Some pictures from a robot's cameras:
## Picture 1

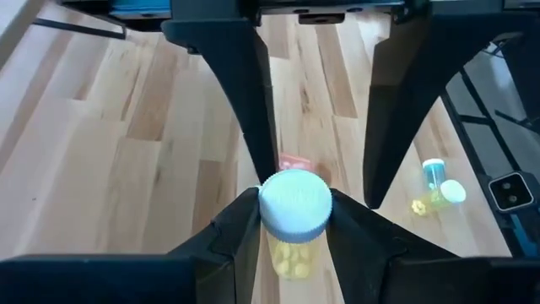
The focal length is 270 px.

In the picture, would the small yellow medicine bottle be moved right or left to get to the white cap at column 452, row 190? right
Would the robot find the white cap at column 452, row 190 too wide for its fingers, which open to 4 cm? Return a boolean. false
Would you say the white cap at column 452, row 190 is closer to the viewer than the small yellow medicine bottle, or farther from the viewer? farther
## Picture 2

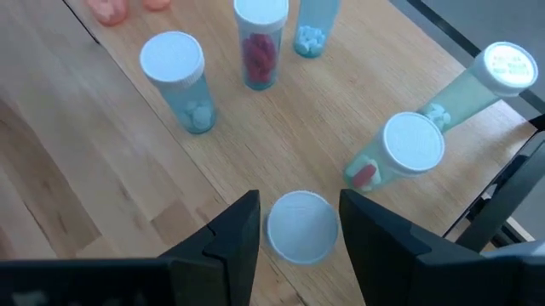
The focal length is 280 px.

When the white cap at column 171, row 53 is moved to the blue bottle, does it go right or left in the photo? right
